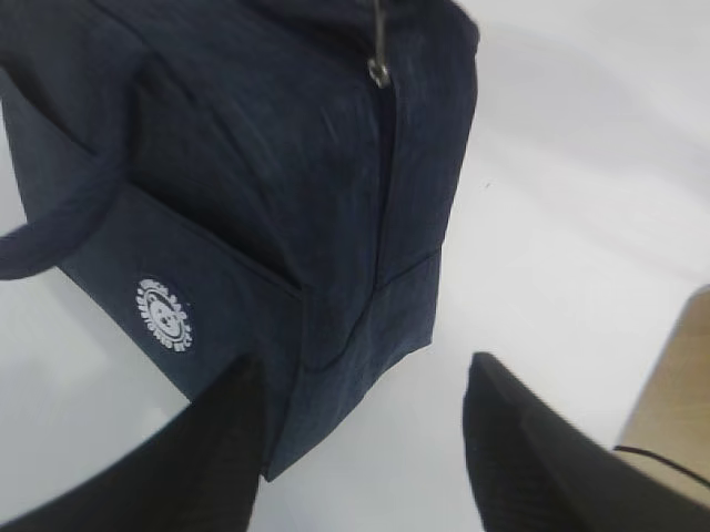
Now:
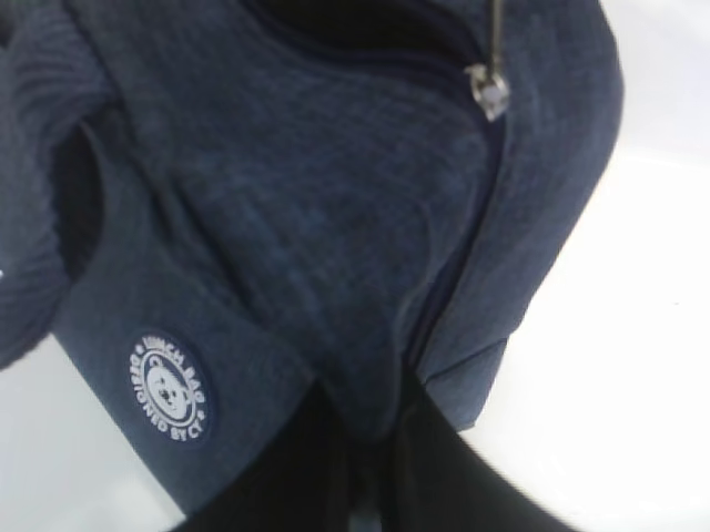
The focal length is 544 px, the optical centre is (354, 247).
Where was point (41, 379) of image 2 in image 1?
[85, 327]
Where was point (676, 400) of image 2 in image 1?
[595, 341]
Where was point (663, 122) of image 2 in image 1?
[590, 131]
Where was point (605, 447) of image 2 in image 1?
[538, 376]
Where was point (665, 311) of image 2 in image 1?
[588, 275]
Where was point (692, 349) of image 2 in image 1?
[610, 303]
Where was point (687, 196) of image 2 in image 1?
[607, 188]
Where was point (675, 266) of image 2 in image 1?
[596, 241]
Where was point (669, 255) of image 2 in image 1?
[592, 233]
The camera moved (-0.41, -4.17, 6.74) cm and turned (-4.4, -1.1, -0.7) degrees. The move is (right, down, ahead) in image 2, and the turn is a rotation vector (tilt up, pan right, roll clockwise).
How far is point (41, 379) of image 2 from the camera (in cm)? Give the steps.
Same point in image 1: (85, 327)
Lens distortion: small
With the camera's turn undone = (85, 327) rotated by (4.4, 1.1, 0.7) degrees = (99, 281)
Shift in y = 281 - 379 = -98 px
Pixels from centre = 281 - 247 = 34 px
Depth = (focal length * move down - pixels from centre * move ahead) / shift = (544 * (-4.17) - 34 * 6.74) / (-98) = (-2268.48 - 229.16) / (-98) = -2497.64 / (-98) = 25.5 cm
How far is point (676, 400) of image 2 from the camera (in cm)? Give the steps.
Same point in image 1: (595, 341)
Lens distortion: small
With the camera's turn undone = (595, 341) rotated by (4.4, 1.1, 0.7) degrees = (604, 302)
Shift in y = 302 - 400 = -98 px
Pixels from centre = 302 - 247 = 55 px
Depth = (focal length * move down - pixels from centre * move ahead) / shift = (544 * (-4.17) - 55 * 6.74) / (-98) = (-2268.48 - 370.7) / (-98) = -2639.18 / (-98) = 26.9 cm
